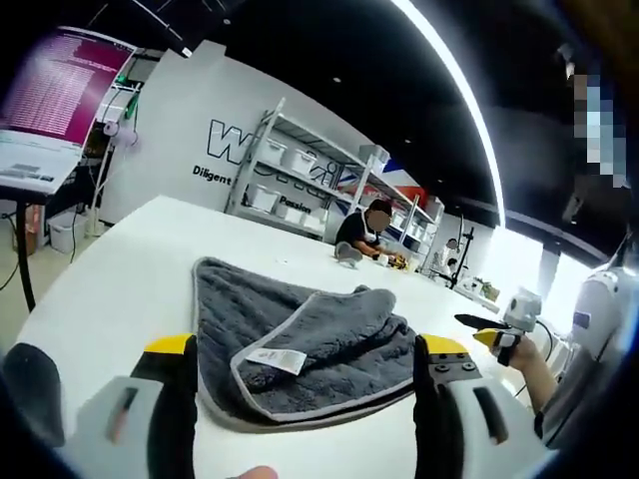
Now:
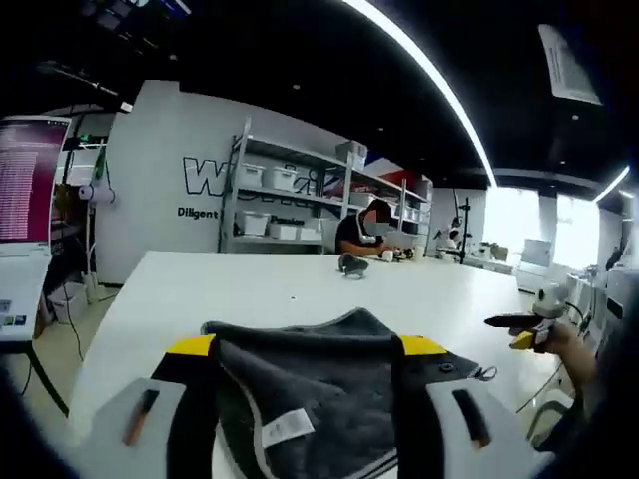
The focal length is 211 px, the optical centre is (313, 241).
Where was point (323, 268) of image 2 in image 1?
[320, 251]
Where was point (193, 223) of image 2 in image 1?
[205, 184]
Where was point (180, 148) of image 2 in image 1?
[211, 109]
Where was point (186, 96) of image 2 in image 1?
[229, 61]
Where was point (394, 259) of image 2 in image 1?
[388, 265]
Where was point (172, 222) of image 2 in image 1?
[185, 178]
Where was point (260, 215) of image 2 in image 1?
[271, 192]
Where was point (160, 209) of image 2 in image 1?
[177, 162]
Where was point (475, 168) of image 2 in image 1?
[489, 204]
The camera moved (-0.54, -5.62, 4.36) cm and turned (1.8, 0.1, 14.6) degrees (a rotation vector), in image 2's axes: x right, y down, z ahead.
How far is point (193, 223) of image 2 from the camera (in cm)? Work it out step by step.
Match in image 1: (205, 184)
Lens distortion: too large to triangulate
Depth by eye ≈ 227.2 cm
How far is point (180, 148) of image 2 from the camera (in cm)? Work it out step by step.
Match in image 1: (211, 109)
Lens distortion: too large to triangulate
Depth by eye ≈ 198.1 cm
